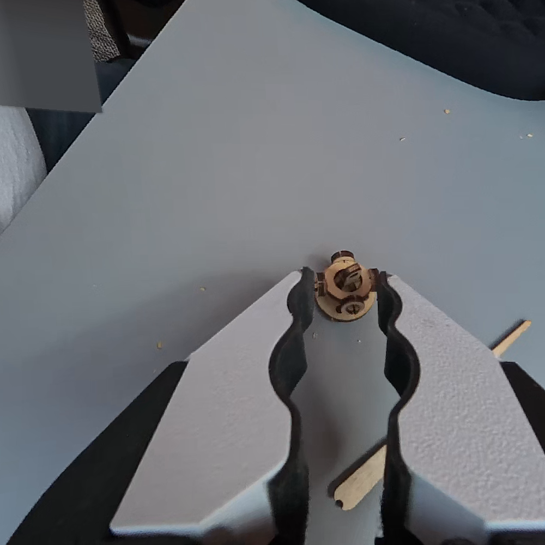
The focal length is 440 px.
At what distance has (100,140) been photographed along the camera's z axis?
0.21 m

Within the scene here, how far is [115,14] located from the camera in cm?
89.3

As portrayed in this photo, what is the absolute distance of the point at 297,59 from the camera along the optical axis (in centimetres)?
22.1

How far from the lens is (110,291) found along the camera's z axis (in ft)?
0.59

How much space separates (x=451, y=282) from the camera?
0.574 feet

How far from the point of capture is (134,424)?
0.08m

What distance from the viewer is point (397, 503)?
7.2 centimetres

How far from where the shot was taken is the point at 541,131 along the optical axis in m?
0.20

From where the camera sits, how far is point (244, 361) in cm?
9.6
